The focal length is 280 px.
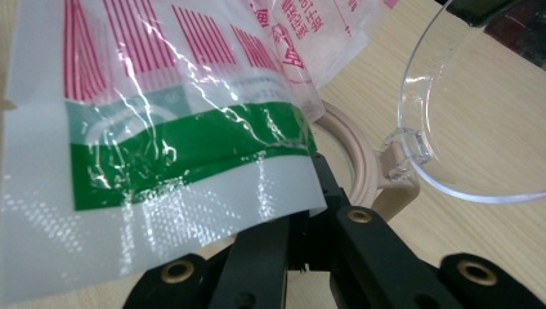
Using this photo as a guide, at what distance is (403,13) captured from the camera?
40.8 centimetres

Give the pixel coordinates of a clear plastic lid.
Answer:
(475, 102)

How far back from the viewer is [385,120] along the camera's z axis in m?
0.277

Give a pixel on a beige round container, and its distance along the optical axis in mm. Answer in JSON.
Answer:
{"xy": [359, 160], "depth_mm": 128}

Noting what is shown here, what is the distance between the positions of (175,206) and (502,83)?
0.477ft

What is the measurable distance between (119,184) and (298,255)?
2.02 inches

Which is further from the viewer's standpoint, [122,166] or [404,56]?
[404,56]

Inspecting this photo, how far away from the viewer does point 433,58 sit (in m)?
0.116

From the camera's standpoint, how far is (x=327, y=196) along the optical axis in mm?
84

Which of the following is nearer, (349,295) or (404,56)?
(349,295)

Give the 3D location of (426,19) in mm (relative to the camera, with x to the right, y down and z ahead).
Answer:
(227, -197, 408)

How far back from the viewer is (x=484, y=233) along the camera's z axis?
0.723 feet

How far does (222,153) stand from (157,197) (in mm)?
19

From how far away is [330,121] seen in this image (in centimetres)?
14.0

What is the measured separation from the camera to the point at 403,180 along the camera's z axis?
0.417 feet

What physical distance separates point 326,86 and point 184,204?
0.251 metres

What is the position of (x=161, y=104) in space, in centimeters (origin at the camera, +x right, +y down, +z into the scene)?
(-2.8, -1.2, 7.0)

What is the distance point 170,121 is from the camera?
0.070m

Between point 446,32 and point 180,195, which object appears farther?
point 446,32
